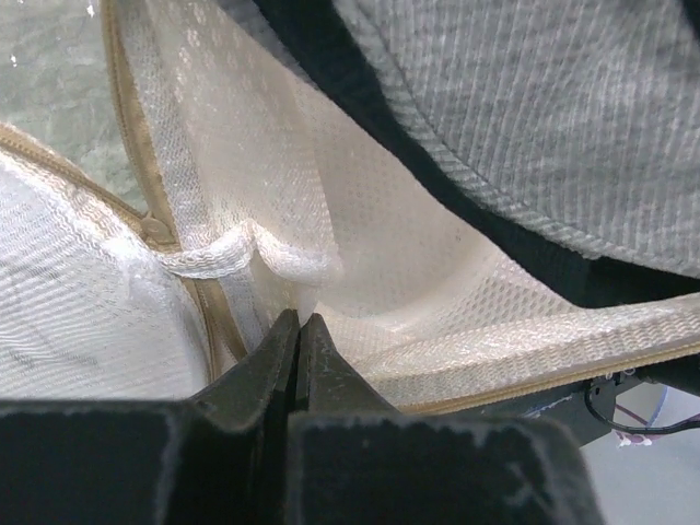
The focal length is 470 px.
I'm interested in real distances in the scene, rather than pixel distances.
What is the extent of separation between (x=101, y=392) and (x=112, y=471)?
0.174m

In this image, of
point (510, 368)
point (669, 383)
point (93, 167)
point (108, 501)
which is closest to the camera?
point (108, 501)

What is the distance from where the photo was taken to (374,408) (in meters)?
0.076

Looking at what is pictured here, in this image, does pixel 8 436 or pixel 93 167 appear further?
pixel 93 167

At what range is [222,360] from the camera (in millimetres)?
166

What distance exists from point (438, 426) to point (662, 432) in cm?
60.1

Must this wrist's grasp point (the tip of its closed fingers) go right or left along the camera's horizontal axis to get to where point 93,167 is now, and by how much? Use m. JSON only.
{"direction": "left", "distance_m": 0.101}

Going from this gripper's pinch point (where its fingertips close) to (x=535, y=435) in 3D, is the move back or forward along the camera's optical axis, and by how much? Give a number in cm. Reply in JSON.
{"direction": "back", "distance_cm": 11.5}

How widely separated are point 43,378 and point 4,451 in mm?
180

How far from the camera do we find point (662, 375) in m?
0.455

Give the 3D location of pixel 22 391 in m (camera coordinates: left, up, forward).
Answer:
(0.131, -0.051, 0.179)

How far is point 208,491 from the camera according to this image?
0.040 m

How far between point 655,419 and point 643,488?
0.282 feet

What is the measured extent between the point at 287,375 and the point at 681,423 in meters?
0.559

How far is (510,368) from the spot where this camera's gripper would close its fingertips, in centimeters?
8.6

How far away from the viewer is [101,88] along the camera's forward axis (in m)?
0.202

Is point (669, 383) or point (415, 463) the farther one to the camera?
point (669, 383)

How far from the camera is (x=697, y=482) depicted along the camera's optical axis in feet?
2.009

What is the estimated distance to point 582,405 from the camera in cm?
43.8

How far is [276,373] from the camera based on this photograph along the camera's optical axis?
3.66 inches

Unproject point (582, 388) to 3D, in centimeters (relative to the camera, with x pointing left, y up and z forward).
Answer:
(-20.8, -11.4, 43.3)

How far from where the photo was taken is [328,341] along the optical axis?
115 millimetres

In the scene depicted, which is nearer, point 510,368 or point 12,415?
point 12,415

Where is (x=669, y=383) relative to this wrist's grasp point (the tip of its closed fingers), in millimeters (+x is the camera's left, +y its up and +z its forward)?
(-314, -95, 306)

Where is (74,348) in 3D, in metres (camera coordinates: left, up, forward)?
(0.103, -0.032, 0.171)

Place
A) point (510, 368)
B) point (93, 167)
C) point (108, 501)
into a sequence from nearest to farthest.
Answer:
point (108, 501) → point (510, 368) → point (93, 167)
